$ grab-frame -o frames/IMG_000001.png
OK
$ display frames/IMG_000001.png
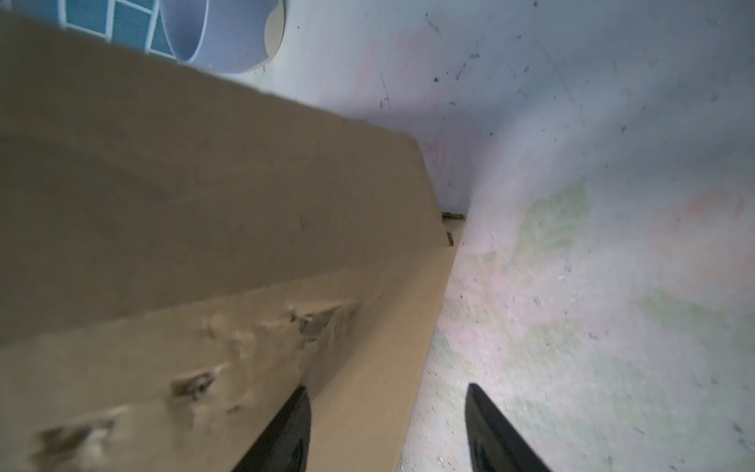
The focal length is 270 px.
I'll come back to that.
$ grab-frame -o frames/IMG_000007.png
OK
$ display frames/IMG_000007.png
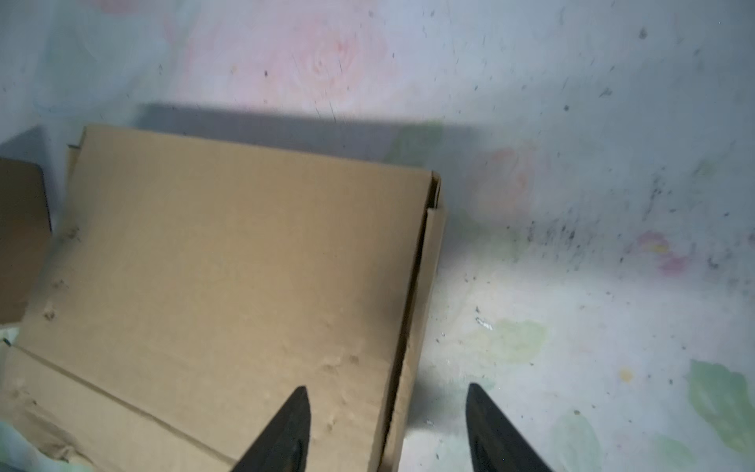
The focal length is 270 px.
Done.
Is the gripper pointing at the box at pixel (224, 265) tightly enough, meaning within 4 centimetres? No
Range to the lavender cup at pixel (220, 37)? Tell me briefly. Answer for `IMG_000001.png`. Roughly 22.4 centimetres.
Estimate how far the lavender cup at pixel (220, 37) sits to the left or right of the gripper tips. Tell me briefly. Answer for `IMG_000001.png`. Roughly 13.4 centimetres to the left.
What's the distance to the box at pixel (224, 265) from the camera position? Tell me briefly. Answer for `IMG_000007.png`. Looks like 15.6 centimetres.
